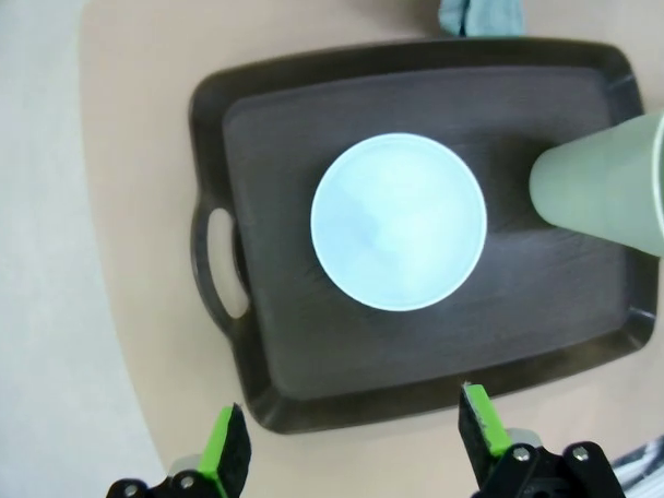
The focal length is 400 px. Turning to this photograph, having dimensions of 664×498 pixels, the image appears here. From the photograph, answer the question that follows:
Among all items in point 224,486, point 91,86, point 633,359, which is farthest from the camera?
point 633,359

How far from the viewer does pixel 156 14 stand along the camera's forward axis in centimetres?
26.6

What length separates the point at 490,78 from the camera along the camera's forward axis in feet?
0.995

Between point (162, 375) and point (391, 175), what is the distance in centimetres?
24.7

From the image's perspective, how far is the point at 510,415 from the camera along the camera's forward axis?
1.168 feet

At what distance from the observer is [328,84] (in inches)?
11.38

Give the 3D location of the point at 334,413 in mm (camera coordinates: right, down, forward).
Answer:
(3, 139, 317)

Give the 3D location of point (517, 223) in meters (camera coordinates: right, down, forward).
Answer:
(0.163, -0.023, 0.324)

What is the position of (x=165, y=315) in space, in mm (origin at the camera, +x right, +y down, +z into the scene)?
(-134, 53, 296)

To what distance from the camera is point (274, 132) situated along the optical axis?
29.0 cm

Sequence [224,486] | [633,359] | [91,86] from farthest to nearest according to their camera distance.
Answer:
[633,359]
[91,86]
[224,486]

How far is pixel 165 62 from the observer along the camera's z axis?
272 millimetres

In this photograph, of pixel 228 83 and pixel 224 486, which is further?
pixel 228 83

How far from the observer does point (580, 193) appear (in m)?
0.237

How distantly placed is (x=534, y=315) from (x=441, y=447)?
0.517ft

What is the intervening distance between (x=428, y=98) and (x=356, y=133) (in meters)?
0.068

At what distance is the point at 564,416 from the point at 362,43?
435 millimetres

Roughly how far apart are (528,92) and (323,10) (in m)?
0.192

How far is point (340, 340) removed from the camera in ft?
1.035

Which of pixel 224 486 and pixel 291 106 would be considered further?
pixel 291 106

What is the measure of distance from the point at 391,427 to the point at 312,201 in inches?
8.51

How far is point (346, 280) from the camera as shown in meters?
0.295
